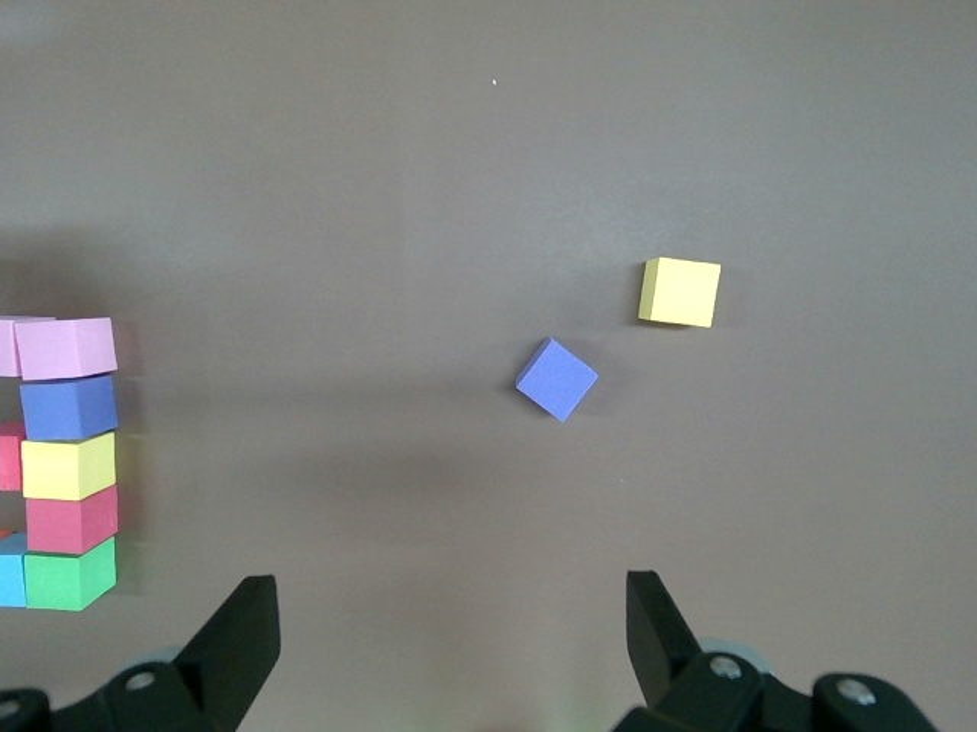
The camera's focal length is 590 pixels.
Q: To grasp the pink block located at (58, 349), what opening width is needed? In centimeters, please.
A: Maybe 5.8 cm.
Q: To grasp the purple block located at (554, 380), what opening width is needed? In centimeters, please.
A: Maybe 6.6 cm.
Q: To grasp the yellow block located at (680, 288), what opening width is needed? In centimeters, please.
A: Maybe 6.9 cm.
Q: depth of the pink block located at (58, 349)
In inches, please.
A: Estimated at 23.7 in.
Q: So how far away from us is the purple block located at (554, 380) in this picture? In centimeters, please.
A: About 59.1 cm.
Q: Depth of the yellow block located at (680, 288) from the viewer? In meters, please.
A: Roughly 0.575 m.
